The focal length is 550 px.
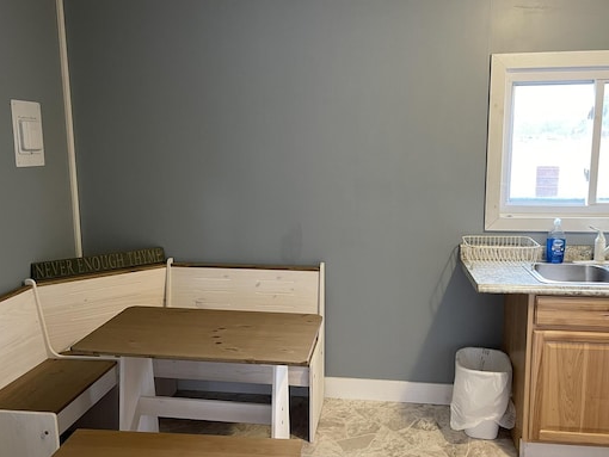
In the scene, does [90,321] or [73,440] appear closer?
[73,440]

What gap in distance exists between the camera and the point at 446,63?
307 centimetres

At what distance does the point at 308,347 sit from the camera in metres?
2.27

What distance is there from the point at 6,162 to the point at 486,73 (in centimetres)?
260

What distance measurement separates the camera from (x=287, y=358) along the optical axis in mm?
2161

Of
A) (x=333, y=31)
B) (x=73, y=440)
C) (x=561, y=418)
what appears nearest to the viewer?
(x=73, y=440)

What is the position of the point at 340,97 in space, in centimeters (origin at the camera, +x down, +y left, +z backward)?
(-76, -21, -318)

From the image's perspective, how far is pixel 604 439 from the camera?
2645 mm

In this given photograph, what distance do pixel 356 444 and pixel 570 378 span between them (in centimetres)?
111

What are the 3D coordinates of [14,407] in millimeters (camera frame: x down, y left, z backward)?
(794, 1284, -2444)

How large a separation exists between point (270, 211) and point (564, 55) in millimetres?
1835

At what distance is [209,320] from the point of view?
265cm

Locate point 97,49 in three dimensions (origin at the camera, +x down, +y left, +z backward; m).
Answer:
(-1.08, 1.25, -3.32)

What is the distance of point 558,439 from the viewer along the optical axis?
2670 millimetres

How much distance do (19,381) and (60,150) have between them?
136 cm

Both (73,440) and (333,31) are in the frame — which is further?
(333,31)

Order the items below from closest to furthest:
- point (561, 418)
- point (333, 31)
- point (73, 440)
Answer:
1. point (73, 440)
2. point (561, 418)
3. point (333, 31)

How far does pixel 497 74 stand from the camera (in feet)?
9.93

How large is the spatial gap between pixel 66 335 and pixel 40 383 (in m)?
0.43

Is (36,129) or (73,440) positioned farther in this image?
(36,129)

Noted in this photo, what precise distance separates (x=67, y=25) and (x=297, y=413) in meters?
2.69

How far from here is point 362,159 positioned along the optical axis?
3210 millimetres

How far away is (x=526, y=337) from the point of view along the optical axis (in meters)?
2.66
